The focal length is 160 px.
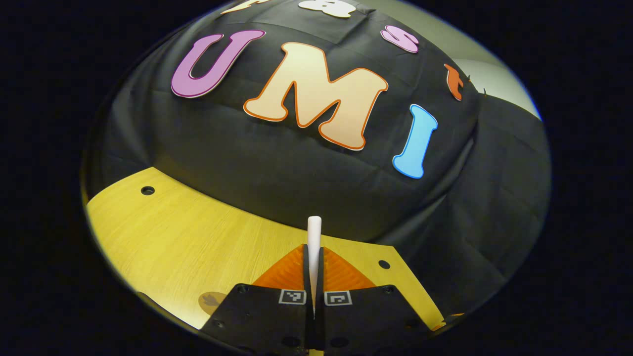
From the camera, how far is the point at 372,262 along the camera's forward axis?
0.468 metres

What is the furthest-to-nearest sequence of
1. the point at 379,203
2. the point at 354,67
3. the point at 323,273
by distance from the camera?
the point at 379,203
the point at 354,67
the point at 323,273

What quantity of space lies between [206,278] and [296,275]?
0.283m

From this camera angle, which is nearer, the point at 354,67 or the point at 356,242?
the point at 354,67

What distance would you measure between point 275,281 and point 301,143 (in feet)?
1.250

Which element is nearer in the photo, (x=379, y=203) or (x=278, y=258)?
(x=278, y=258)

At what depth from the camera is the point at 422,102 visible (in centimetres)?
39.7

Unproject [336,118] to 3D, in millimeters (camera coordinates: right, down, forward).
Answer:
(55, -189, 394)

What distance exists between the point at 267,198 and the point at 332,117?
332mm

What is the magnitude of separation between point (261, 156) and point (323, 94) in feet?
0.834

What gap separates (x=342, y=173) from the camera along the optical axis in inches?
18.30

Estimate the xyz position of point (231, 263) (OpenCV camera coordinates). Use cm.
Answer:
(-19.4, 21.6, 27.8)

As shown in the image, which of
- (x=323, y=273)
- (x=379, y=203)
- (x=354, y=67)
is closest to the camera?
(x=323, y=273)

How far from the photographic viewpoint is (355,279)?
0.275 ft

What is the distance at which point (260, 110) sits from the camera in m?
0.352

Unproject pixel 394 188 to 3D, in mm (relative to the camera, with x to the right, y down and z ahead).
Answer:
(279, 29, 512)

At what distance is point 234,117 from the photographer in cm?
35.2

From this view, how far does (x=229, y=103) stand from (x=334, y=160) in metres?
0.348

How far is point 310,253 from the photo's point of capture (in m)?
0.127

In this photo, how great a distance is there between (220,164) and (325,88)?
1.268ft

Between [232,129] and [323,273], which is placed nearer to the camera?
[323,273]

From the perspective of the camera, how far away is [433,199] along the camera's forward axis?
55.5 cm

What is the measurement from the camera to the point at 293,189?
47.2 centimetres
